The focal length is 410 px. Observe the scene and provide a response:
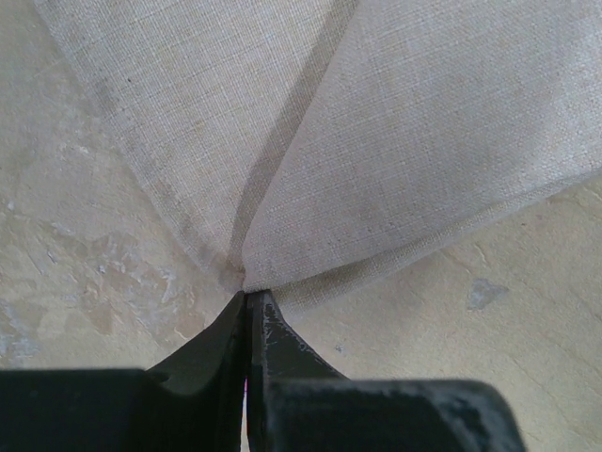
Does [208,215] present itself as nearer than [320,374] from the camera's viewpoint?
No

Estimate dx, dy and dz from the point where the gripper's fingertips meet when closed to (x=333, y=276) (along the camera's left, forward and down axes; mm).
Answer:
(-29, 11, -7)

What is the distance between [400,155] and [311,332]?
0.278ft

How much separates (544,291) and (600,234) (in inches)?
1.25

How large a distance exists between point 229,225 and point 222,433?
9.5 cm

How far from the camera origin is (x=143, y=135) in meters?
0.135

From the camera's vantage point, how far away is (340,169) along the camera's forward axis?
14.1 centimetres

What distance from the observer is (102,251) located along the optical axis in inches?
5.93

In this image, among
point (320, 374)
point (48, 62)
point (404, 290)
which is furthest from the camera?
point (404, 290)

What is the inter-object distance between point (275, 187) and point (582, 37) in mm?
109

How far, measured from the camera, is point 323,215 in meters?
0.146

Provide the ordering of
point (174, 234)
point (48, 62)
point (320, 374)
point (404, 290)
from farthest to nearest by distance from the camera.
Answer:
point (404, 290), point (174, 234), point (48, 62), point (320, 374)

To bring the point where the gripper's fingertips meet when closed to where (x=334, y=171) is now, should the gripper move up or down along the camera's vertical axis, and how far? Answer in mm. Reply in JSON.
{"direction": "up", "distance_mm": 45}

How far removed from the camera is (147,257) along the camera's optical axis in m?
0.154

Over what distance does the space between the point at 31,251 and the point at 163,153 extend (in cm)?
6.6

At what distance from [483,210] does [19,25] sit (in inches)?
6.48

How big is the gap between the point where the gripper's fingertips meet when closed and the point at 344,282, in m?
0.037

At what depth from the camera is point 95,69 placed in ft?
0.411

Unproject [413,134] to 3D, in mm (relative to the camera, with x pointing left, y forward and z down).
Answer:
(-37, 138, -31)

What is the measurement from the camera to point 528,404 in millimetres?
210

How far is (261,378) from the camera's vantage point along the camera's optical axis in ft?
0.246

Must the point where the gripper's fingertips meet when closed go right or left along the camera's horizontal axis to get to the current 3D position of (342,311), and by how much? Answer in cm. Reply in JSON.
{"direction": "right", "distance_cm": 3.5}

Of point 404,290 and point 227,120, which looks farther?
point 404,290

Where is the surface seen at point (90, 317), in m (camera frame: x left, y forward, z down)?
(0.087, 0.162, 0.038)

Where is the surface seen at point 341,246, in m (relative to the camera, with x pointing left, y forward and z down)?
(-0.015, 0.149, 0.007)

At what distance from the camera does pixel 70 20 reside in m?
0.119

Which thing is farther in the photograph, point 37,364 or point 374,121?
point 37,364
